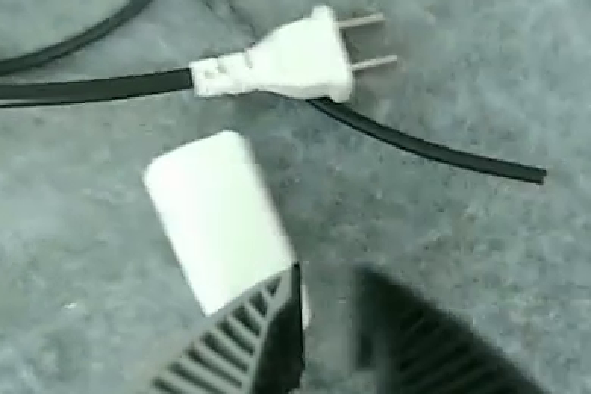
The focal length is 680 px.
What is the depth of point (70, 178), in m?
0.178
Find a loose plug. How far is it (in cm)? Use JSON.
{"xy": [294, 59], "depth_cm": 17.7}
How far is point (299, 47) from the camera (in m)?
0.177
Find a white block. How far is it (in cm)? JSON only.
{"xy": [217, 215], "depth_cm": 16.8}
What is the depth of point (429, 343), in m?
0.106
